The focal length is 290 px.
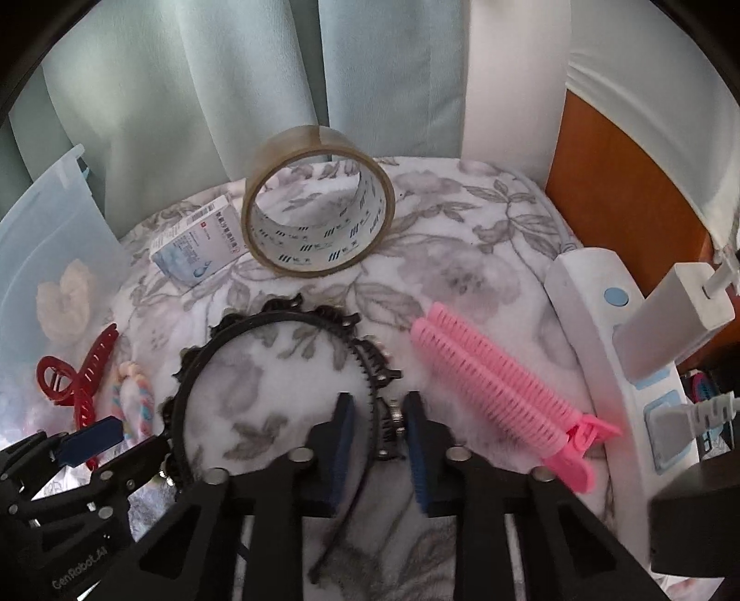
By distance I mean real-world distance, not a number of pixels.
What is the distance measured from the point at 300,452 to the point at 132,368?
0.573 feet

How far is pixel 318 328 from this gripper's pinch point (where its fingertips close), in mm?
53

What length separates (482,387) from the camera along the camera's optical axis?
106mm

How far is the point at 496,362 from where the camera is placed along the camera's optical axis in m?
0.108

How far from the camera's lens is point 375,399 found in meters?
0.120

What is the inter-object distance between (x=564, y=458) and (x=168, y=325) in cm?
24.8

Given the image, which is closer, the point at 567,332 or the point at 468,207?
the point at 567,332

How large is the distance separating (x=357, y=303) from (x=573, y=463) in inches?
5.27

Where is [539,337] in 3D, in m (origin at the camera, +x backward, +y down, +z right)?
(-0.134, 0.006, 0.087)

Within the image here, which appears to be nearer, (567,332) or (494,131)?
(567,332)

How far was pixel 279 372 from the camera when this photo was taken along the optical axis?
140mm

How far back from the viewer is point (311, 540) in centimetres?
9.3

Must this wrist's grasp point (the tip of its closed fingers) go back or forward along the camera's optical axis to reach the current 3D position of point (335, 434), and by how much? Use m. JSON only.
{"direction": "back", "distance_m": 0.037}

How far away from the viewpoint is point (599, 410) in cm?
10.1

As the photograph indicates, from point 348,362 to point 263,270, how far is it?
0.099 metres

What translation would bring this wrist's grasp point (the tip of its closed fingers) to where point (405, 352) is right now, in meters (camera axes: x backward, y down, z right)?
(-0.010, -0.024, 0.014)

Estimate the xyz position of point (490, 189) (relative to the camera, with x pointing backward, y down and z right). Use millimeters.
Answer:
(-217, -120, 103)

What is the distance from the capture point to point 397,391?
12.8 cm

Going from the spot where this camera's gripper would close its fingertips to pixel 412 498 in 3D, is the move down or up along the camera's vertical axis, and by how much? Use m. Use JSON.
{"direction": "down", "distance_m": 0.034}

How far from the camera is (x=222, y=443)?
120mm

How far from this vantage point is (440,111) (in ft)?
0.685

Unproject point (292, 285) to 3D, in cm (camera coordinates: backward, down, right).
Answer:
(-17.4, -2.6, -5.2)

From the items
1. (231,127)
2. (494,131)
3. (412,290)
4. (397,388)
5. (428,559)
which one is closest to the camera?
(428,559)

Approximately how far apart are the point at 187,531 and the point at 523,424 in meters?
0.118

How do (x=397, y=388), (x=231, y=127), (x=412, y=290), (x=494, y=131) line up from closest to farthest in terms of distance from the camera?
(x=397, y=388), (x=412, y=290), (x=231, y=127), (x=494, y=131)

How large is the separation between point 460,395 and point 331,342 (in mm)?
69

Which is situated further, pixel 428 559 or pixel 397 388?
pixel 397 388
